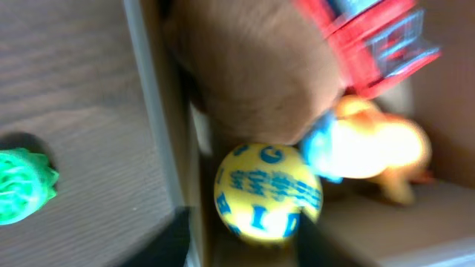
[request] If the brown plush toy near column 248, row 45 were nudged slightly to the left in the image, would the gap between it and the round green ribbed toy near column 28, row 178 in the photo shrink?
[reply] yes
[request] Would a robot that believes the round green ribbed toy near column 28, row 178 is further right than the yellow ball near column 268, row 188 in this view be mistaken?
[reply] yes
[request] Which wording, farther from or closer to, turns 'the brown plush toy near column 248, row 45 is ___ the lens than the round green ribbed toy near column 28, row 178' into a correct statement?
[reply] closer to
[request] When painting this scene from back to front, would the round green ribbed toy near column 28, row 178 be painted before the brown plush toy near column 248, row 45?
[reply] yes
